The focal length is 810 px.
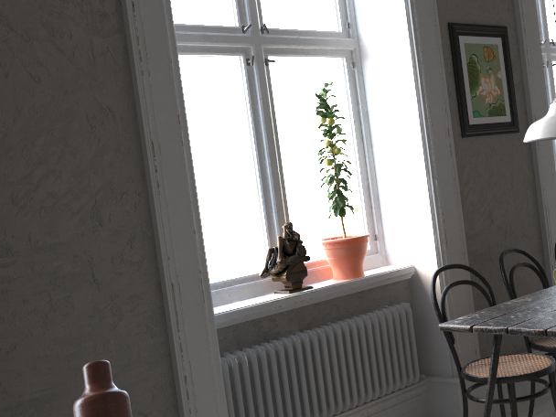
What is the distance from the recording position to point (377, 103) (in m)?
4.29

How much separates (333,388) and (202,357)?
87cm

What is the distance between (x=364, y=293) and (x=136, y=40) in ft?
5.60

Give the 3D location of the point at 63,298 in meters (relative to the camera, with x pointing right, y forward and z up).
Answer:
(-0.73, 2.91, -0.31)

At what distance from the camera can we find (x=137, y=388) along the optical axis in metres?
3.05

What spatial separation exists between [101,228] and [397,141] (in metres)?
1.78

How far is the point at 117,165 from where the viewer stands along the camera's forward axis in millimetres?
3061

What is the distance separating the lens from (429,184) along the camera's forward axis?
4078 mm

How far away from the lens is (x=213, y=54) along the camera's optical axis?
3.82 m

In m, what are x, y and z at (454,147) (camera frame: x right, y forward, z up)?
(0.92, 4.17, 0.32)

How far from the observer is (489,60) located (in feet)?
14.6

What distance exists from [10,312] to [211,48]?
1.59 m

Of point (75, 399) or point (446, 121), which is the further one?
point (446, 121)

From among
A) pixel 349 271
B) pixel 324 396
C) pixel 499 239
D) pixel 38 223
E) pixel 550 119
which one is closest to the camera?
pixel 38 223

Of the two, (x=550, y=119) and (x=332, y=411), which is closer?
(x=550, y=119)

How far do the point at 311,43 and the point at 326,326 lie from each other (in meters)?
1.44

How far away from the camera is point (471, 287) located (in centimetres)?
419

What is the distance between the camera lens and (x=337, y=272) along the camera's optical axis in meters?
4.01

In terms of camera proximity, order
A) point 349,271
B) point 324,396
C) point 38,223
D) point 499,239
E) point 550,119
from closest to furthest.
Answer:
point 38,223, point 550,119, point 324,396, point 349,271, point 499,239

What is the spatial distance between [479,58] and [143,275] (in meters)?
2.33

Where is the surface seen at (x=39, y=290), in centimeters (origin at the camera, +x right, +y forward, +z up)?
(-80, 286, -28)

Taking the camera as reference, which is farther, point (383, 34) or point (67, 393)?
point (383, 34)

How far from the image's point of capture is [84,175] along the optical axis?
9.79 ft
